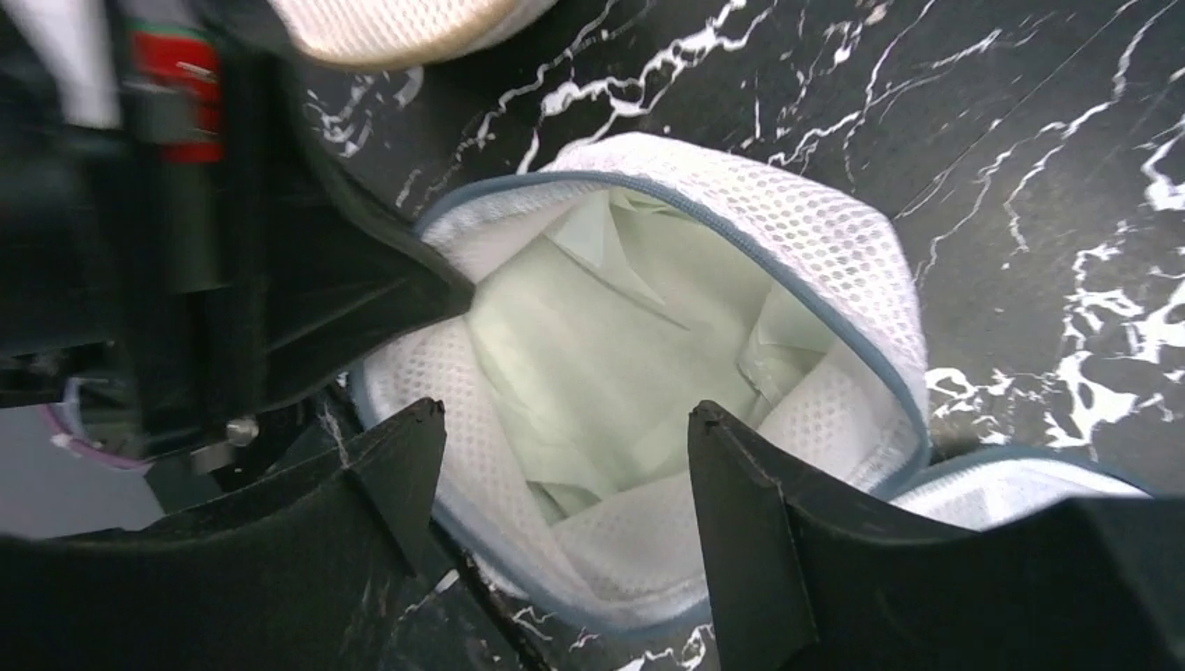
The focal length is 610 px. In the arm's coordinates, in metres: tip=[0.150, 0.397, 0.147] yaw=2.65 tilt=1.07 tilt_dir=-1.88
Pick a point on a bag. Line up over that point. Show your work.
Bag: at (689, 278)
Where the gripper would land: (637, 422)
Offset right in the image ≈ 0.022 m
Offset up in the image ≈ 0.050 m
Image right, in the arm's axes = (cos(yaw), sin(yaw)) = (cos(2.65), sin(2.65)) = (-0.882, 0.472)
Image up, in the arm's axes = (-sin(yaw), cos(yaw)) = (-0.472, -0.882)
Move = offset right · image right + offset up · image up = 0.022 · (-0.882, 0.472) + 0.050 · (-0.472, -0.882) = (-0.043, -0.034) m
Target = tip + move = (0.150, 0.397) + (-0.043, -0.034) = (0.107, 0.363) m
Distance to move = √((-0.043)² + (-0.034)²) = 0.055 m
Lined up already (within 0.02 m)? 0.055 ≥ 0.02, so no
